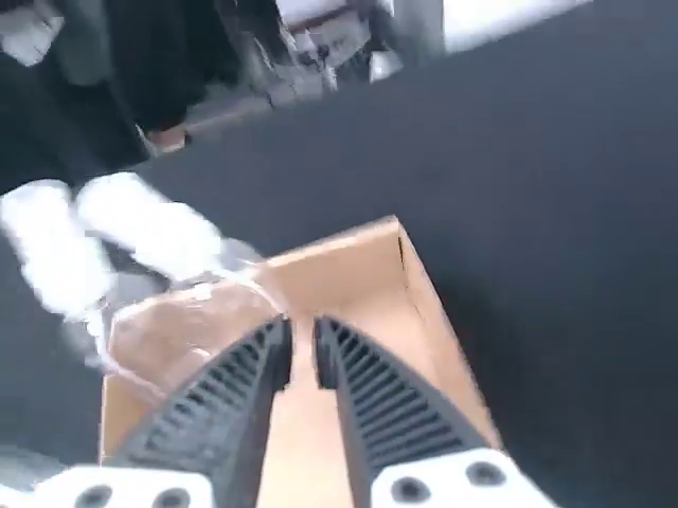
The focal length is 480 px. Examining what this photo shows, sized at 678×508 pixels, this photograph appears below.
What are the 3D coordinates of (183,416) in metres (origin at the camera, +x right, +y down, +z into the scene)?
(-0.028, 0.032, 0.091)

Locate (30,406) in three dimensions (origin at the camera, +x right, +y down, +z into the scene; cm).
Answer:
(-16.9, 8.9, 26.8)

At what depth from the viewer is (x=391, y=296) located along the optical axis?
10.21 inches

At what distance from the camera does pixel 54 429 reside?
25.9 centimetres

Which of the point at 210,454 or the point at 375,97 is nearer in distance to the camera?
the point at 210,454

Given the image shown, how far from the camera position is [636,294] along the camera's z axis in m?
0.236

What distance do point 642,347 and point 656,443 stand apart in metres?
0.042

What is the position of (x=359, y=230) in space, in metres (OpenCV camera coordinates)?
(0.016, -0.010, 0.285)

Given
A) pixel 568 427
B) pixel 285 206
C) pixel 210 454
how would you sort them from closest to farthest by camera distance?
1. pixel 210 454
2. pixel 568 427
3. pixel 285 206

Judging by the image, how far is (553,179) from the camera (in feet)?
0.906

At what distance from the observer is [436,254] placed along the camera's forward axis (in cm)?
26.8

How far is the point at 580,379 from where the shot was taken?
224mm

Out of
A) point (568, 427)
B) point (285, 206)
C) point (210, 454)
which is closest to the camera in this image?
point (210, 454)

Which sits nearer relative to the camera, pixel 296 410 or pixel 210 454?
pixel 210 454

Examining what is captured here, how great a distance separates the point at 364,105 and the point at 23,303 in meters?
0.257

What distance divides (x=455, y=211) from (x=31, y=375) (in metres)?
0.262

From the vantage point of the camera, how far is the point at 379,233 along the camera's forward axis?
0.241 meters

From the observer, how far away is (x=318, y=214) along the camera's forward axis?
11.69 inches

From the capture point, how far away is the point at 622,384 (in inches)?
8.62

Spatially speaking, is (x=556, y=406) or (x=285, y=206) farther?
(x=285, y=206)

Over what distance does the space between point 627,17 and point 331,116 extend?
0.209m

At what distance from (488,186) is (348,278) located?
102mm
